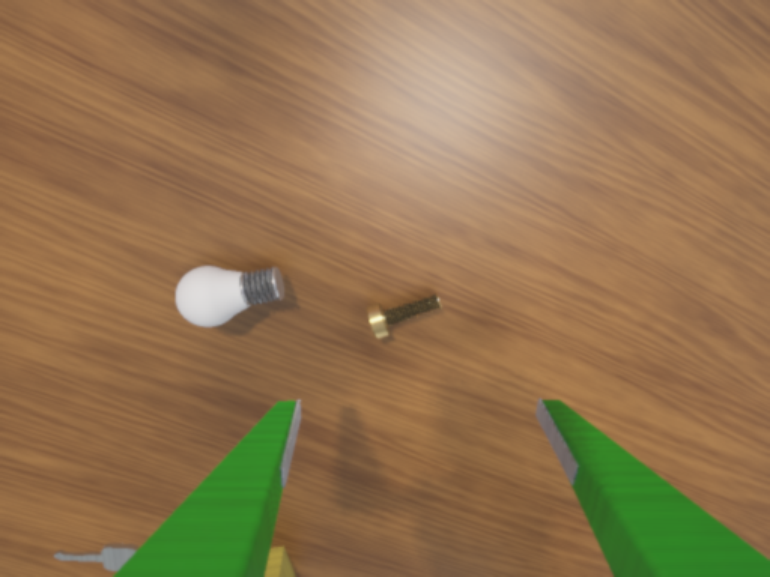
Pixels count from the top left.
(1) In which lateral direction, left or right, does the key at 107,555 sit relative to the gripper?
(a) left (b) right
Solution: (a)
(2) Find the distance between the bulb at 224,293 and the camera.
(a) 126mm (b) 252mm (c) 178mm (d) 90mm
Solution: (c)
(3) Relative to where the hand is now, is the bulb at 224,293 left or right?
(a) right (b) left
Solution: (b)
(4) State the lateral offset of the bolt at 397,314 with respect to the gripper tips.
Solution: 5mm left.
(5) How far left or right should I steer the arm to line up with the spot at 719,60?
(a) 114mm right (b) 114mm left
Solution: (a)
